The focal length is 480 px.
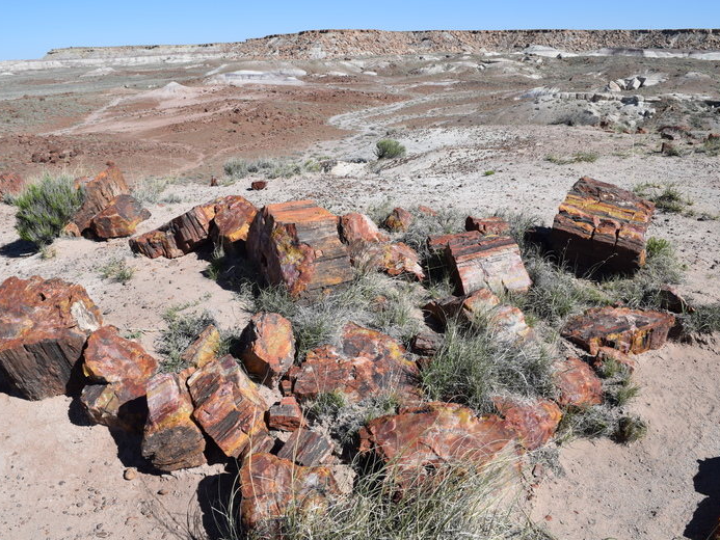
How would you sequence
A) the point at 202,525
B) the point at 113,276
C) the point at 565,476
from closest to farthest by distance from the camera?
the point at 202,525 → the point at 565,476 → the point at 113,276

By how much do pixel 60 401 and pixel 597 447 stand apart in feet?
14.4

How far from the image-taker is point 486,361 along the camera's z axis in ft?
13.3

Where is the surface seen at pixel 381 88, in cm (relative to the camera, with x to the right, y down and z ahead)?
(177, -1498, 4016)

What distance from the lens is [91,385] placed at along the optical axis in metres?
3.72

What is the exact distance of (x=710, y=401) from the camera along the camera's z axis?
437cm

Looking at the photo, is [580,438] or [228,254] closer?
[580,438]

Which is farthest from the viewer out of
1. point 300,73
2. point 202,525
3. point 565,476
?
point 300,73

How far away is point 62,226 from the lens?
286 inches

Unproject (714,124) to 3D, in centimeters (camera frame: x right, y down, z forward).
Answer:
(1241, -512, 1750)

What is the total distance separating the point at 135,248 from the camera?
6347 millimetres

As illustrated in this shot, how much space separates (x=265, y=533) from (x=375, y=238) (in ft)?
12.2

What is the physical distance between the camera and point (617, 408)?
4.20 meters

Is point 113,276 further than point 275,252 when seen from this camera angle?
Yes

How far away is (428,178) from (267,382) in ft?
23.0

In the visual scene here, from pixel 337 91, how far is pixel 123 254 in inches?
1284

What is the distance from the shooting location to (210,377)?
11.8 feet

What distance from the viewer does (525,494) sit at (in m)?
3.41

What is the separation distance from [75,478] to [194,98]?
34514 mm

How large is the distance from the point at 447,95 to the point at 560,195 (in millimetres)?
29274

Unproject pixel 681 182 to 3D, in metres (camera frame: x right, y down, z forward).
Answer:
(5.88, -1.61, 9.14)

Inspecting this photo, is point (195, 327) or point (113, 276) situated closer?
point (195, 327)

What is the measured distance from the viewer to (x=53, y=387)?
3971mm
